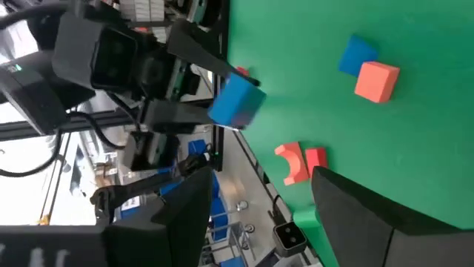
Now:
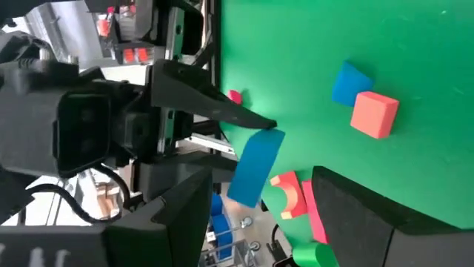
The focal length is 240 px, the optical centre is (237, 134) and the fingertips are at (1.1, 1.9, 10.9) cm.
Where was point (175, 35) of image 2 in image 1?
[197, 6]
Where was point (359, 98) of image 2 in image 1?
[364, 66]
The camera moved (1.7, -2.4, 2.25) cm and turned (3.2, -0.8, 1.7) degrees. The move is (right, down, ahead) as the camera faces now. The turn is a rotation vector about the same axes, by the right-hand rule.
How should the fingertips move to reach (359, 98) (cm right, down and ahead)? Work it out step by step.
Same point in image 1: (364, 66)
Lens distortion: small
Without the rotation = (364, 66) rotated by (-3.2, 0.8, -1.7) degrees = (365, 76)
Parallax in y = 76 - 98 = -22 px
Pixels from centre = 76 - 134 = -58 px
Depth = (focal length * move down - pixels from centre * move ahead) / parallax = (240 * (-2.4) - (-58) * 2.25) / (-22) = (-576 - (-130.5)) / (-22) = -445.5 / (-22) = 20.2 cm
Right of the camera = (x - centre x) * depth / focal length = (359 - 237) * 20.2 / 240 = 10.3 cm
Down from the camera = (y - centre y) * depth / focal length = (98 - 134) * 20.2 / 240 = -3.0 cm
From the fingertips = (right, down, depth) - fingertips = (10.3, -3.0, 20.2) - (1.1, 1.9, 10.9) = (9.2, -4.9, 9.3) cm
Between the fingers? no
